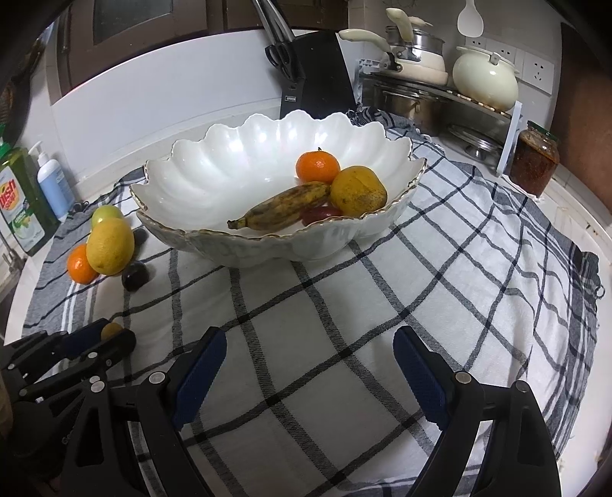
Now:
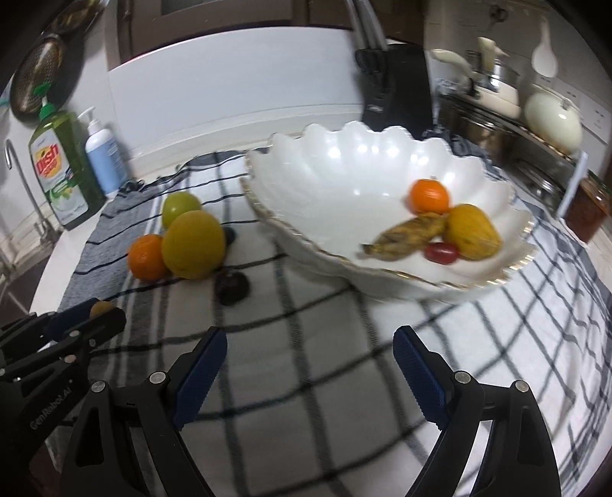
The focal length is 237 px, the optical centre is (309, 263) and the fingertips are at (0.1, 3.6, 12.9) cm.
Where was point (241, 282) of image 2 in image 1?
[140, 270]
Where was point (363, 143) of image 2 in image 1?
[263, 132]
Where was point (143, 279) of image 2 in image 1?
[80, 282]
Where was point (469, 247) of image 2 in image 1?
[346, 206]
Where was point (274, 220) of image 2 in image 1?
[145, 218]
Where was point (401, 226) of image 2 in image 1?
[272, 198]
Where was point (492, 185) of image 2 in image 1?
[392, 144]
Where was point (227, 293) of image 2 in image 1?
[131, 280]
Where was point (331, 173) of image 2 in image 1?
[232, 166]
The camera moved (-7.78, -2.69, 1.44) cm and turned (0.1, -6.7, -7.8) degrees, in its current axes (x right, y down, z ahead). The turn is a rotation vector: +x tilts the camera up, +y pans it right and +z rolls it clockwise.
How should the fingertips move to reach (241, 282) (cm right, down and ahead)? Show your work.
Match in image 1: (140, 270)
Lens distortion: too large to triangulate
Depth ≈ 16.9 cm
Right of the camera ≈ -5.0 cm
Down from the camera ≈ 1.4 cm
Offset = (right, down, depth) - fingertips = (-5.0, 1.4, 16.9) - (0.1, 3.6, 12.9) = (-5.1, -2.2, 4.0) cm
Between the fingers? no
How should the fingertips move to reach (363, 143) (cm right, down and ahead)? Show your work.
Match in image 1: (263, 132)
Lens distortion: too large to triangulate
Depth ≈ 28.8 cm
Right of the camera ≈ 7.4 cm
Down from the camera ≈ -16.4 cm
Offset = (right, down, depth) - fingertips = (7.4, -16.4, 28.8) - (0.1, 3.6, 12.9) = (7.3, -20.0, 15.9) cm
Between the fingers? no
